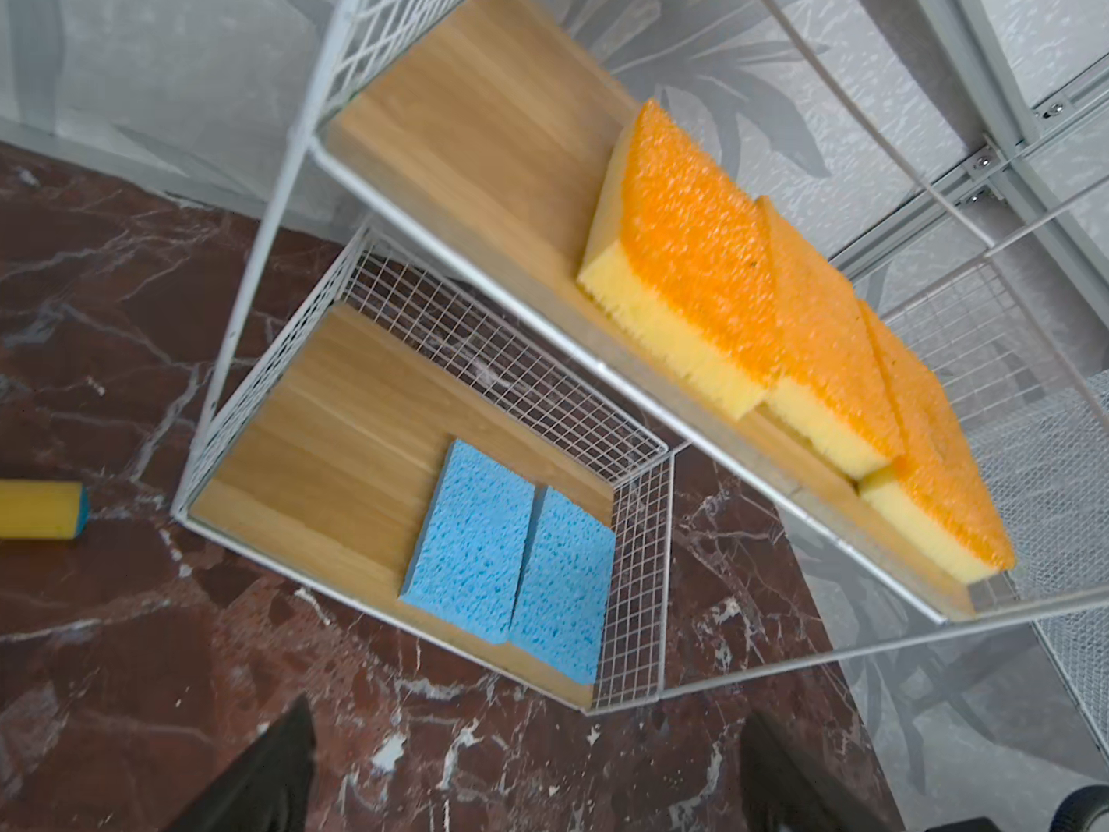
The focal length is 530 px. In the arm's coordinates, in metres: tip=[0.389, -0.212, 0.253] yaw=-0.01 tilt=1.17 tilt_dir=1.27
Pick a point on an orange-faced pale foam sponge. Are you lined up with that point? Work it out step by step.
Orange-faced pale foam sponge: at (927, 491)
Spot straight below the gripper: (236, 807)
Offset right in the picture ≈ 0.163 m
Offset up in the picture ≈ 0.087 m
Picture right, in the arm's axes = (cos(yaw), sin(yaw)) = (cos(-0.01), sin(-0.01)) = (1.000, -0.010)
Picture up, in the arm's axes = (-sin(yaw), cos(yaw)) = (0.010, 1.000)
Move = offset right × picture right + offset up × picture up = 0.163 × (1.000, -0.010) + 0.087 × (0.010, 1.000) = (0.164, 0.085) m
New position = tip + move = (0.389, -0.212) + (0.164, 0.085) = (0.553, -0.127) m
Distance to move = √(0.164² + 0.085²) = 0.185 m
Lined up (within 0.02 m)? 0.185 ≥ 0.02, so no
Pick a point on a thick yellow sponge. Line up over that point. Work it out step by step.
Thick yellow sponge: at (828, 397)
Spot straight below the gripper: (236, 807)
Offset right in the picture ≈ 0.112 m
Offset up in the picture ≈ 0.107 m
Picture right, in the arm's axes = (cos(yaw), sin(yaw)) = (cos(-0.01), sin(-0.01)) = (1.000, -0.010)
Picture up, in the arm's axes = (-sin(yaw), cos(yaw)) = (0.010, 1.000)
Move = offset right × picture right + offset up × picture up = 0.112 × (1.000, -0.010) + 0.107 × (0.010, 1.000) = (0.113, 0.106) m
New position = tip + move = (0.389, -0.212) + (0.113, 0.106) = (0.502, -0.106) m
Distance to move = √(0.113² + 0.106²) = 0.155 m
Lined up already (within 0.02 m)? 0.155 ≥ 0.02, so no
